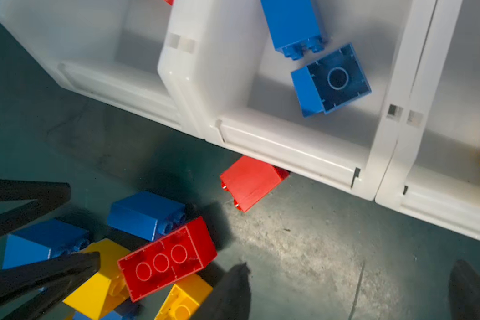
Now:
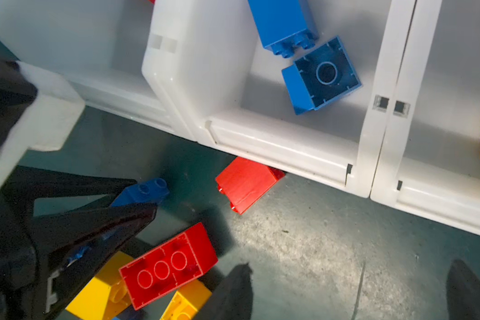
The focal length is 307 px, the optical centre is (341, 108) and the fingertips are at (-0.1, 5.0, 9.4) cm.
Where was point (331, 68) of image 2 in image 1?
[342, 73]
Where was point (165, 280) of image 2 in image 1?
[164, 273]
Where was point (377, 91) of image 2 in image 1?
[392, 100]
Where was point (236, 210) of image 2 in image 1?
[239, 207]
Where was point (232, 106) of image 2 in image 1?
[239, 106]
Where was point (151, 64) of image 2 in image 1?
[167, 63]
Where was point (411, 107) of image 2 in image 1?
[423, 117]
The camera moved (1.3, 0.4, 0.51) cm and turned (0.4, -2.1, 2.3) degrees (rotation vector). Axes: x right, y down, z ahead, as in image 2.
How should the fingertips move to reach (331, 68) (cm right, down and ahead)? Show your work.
In image 1: (342, 73)
Lens distortion: small
With the camera's turn undone = (342, 73) rotated by (-0.4, 2.1, -2.3) degrees = (352, 75)
Shift in x = 352 − 331 = 21 px
Pixels from centre = 352 − 341 = 11 px
Depth = (focal length × move right − pixels from centre × move ahead) / shift = (307 × 1.3 − 11 × 0.51) / 21 = (399.1 − 5.61) / 21 = 393.49 / 21 = 18.7 cm
Right of the camera = (x − centre x) × depth / focal length = (331 − 341) × 18.7 / 307 = -0.6 cm
Down from the camera = (y − centre y) × depth / focal length = (68 − 108) × 18.7 / 307 = -2.4 cm
From the fingertips = (right, down, depth) − fingertips = (-0.6, -2.4, 18.7) − (-0.1, 5.0, 9.4) = (-0.5, -7.4, 9.3) cm
Between the fingers? no
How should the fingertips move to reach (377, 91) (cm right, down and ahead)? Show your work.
In image 1: (392, 100)
Lens distortion: small
With the camera's turn undone = (392, 100) rotated by (-0.4, 2.1, -2.3) degrees = (403, 100)
Shift in x = 403 − 377 = 26 px
Pixels from centre = 403 − 341 = 62 px
Depth = (focal length × move right − pixels from centre × move ahead) / shift = (307 × 1.3 − 62 × 0.51) / 26 = (399.1 − 31.62) / 26 = 367.48 / 26 = 14.1 cm
Right of the camera = (x − centre x) × depth / focal length = (377 − 341) × 14.1 / 307 = 1.7 cm
Down from the camera = (y − centre y) × depth / focal length = (91 − 108) × 14.1 / 307 = -0.8 cm
From the fingertips = (right, down, depth) − fingertips = (1.7, -0.8, 14.1) − (-0.1, 5.0, 9.4) = (1.8, -5.8, 4.7) cm
Between the fingers? no
